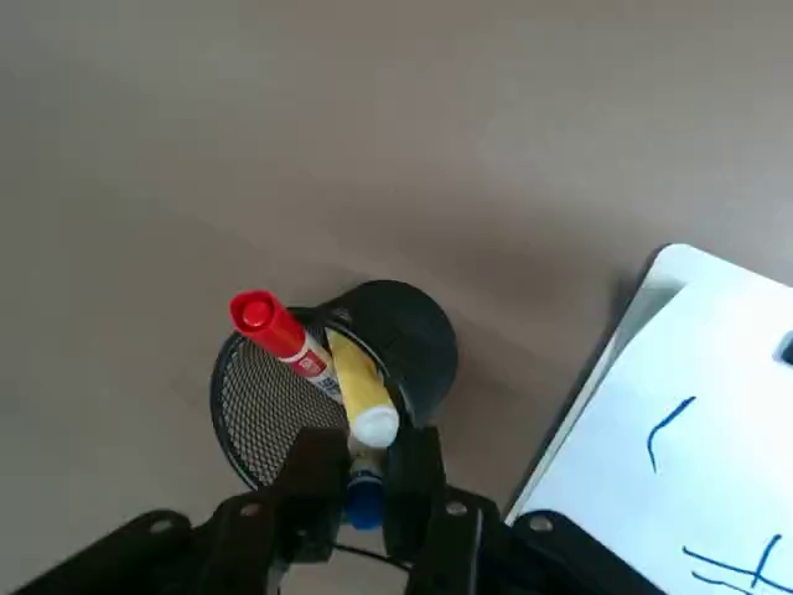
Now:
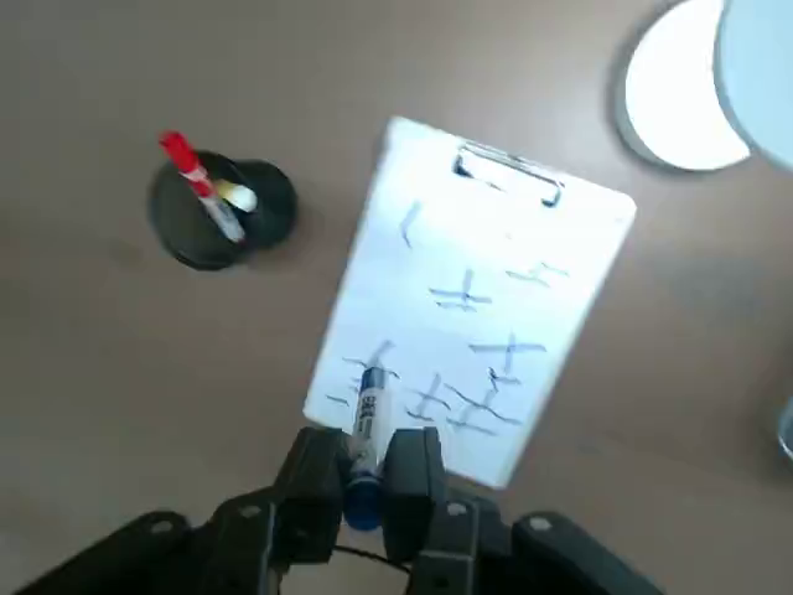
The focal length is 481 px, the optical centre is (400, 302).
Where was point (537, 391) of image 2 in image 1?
out of view
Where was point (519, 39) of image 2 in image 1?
out of view
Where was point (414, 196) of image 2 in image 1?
[682, 385]
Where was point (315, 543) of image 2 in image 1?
on the gripper
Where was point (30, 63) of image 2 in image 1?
[95, 109]
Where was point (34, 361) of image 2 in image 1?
[65, 493]
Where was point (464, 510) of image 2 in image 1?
on the gripper
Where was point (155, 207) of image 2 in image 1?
[219, 390]
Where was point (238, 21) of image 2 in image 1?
[397, 54]
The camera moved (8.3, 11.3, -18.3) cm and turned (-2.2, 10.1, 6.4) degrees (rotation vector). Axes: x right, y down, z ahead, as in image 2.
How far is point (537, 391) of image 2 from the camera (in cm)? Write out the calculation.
In image 1: out of view, so can't triangulate
Depth by eye ≈ 46.5 cm
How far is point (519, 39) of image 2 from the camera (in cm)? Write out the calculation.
In image 1: out of view, so can't triangulate
Depth by eye ≈ 39.2 cm
